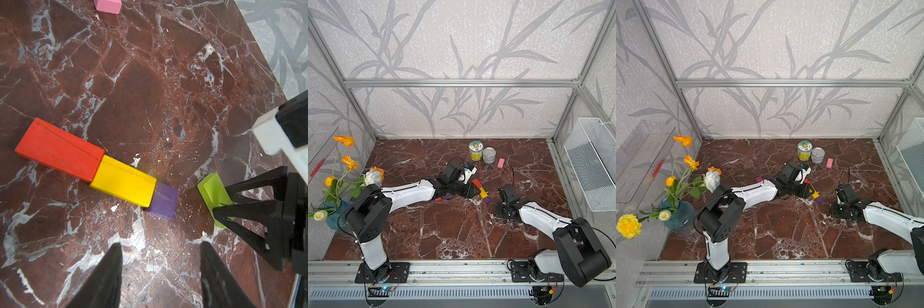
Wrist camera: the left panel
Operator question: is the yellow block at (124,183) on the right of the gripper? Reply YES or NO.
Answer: NO
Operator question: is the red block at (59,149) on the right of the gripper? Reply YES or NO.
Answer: NO
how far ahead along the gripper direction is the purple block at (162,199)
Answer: 7.9 centimeters in the pointing direction.
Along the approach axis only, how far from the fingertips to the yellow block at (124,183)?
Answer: It's 7.4 centimeters.
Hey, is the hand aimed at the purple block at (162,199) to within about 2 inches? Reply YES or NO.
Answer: YES
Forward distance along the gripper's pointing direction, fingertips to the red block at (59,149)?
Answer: 6.8 centimeters along the approach axis.
